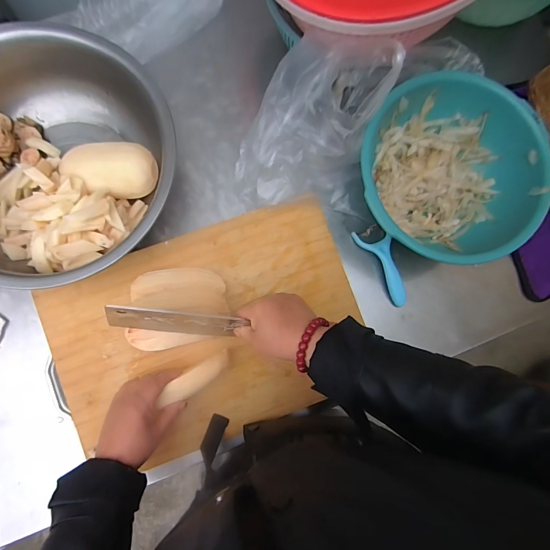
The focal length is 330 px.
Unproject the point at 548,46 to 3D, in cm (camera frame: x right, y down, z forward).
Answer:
(52.7, -43.9, 71.7)

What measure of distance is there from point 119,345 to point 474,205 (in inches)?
24.76

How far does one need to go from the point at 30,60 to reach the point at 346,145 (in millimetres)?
477

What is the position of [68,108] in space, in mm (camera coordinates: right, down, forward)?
(-343, -273, 537)

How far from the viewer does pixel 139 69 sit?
18.40 inches

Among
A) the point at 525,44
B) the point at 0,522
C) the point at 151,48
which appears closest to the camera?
the point at 0,522

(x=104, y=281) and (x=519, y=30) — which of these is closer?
(x=104, y=281)

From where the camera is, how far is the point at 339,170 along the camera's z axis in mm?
560

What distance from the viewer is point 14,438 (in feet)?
1.520

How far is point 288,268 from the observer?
535 millimetres

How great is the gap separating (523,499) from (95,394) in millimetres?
507

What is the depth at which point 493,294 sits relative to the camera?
596mm

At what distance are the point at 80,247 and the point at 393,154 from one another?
1.710 feet

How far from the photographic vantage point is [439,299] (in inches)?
23.14

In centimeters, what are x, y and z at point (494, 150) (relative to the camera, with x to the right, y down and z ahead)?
(35.5, -19.8, 57.9)

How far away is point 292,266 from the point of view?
53.7cm

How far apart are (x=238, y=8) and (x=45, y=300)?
0.602 metres

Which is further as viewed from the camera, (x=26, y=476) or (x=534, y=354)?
(x=534, y=354)

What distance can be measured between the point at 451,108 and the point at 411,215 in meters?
0.179

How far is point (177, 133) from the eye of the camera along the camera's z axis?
0.565 metres

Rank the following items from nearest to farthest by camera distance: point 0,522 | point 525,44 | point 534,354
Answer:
point 0,522, point 525,44, point 534,354

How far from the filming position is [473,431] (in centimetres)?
26.3
